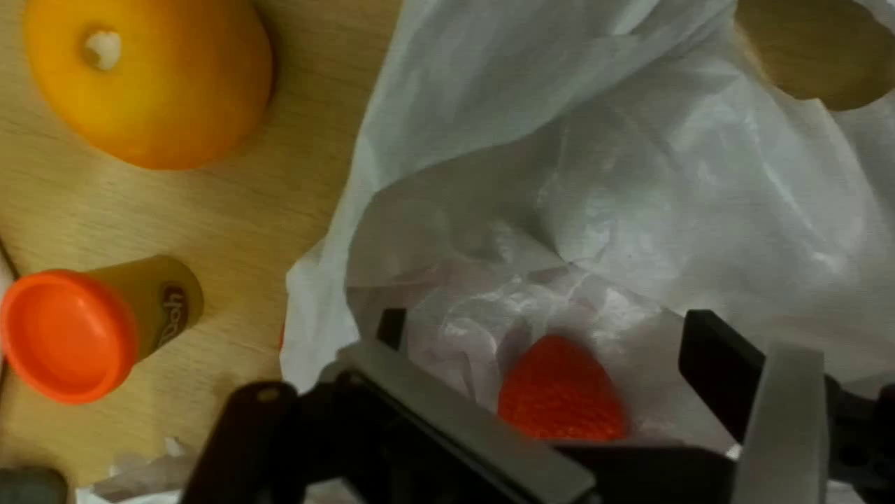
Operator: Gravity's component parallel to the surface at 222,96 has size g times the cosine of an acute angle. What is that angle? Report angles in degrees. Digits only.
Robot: 21
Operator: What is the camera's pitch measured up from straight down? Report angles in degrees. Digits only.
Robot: 18
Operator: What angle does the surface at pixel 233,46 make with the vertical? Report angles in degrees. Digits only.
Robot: 14
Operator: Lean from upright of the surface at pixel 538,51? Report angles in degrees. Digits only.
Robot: 59
